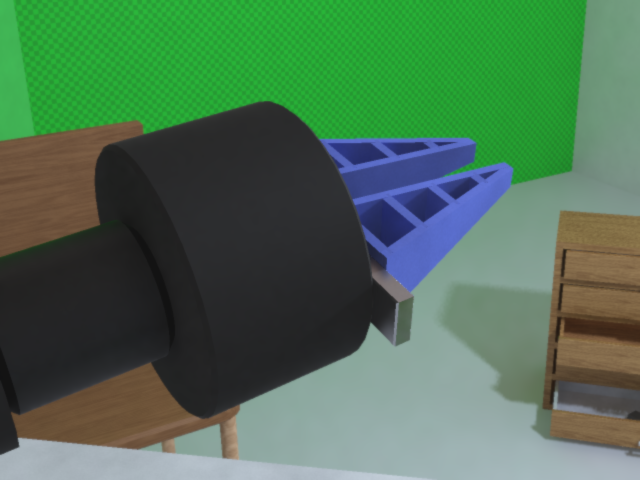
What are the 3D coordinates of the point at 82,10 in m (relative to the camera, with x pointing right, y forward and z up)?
(-0.728, 2.694, 0.704)

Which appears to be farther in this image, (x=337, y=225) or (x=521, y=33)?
(x=521, y=33)

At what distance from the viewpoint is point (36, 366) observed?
221 mm

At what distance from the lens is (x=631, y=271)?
200.8 cm

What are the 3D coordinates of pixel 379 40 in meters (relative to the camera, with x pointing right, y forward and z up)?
(0.219, 3.233, 0.734)

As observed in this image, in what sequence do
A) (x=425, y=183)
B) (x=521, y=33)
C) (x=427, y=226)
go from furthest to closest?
(x=521, y=33) → (x=425, y=183) → (x=427, y=226)

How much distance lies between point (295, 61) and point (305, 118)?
213 millimetres

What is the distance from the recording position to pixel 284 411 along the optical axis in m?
2.24

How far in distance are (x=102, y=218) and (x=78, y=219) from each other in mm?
1411

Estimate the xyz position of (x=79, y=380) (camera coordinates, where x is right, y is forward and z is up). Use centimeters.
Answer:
(-6.3, 23.1, -3.7)

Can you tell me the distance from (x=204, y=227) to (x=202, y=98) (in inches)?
111.08

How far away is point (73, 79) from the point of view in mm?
2750

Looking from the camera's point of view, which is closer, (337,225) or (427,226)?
(337,225)

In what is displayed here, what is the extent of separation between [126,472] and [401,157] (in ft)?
1.01

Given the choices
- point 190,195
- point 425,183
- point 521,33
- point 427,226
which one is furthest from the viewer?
point 521,33

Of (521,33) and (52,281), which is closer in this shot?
(52,281)

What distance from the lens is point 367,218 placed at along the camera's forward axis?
27.3 cm

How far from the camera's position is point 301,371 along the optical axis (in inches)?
9.88

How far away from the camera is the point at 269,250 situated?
22.5cm

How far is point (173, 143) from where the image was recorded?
236 millimetres

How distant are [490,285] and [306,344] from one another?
2708 millimetres

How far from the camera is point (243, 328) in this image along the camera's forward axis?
224 millimetres
